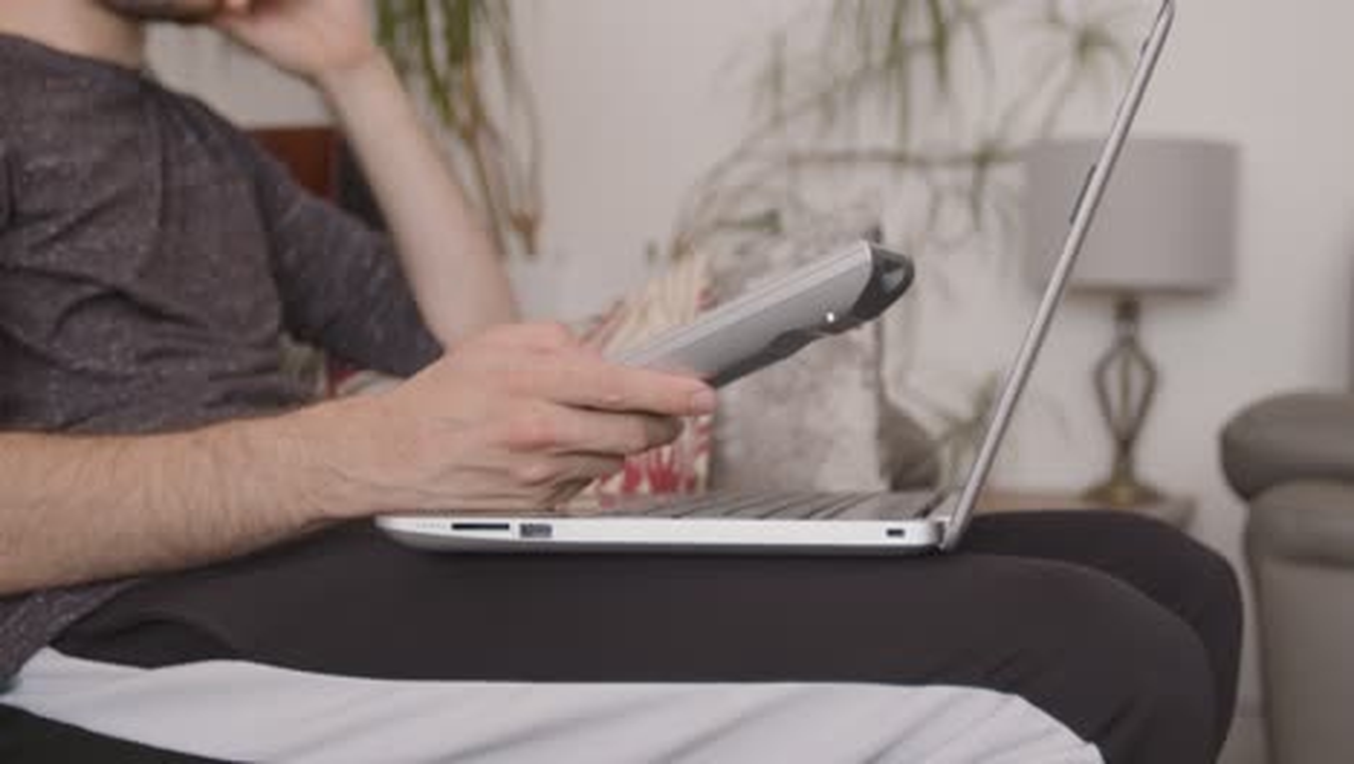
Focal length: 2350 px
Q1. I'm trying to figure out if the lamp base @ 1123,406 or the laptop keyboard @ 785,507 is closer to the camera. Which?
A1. laptop keyboard

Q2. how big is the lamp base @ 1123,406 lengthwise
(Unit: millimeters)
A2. 222

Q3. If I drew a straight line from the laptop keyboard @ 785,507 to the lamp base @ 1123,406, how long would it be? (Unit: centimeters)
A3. 141.7

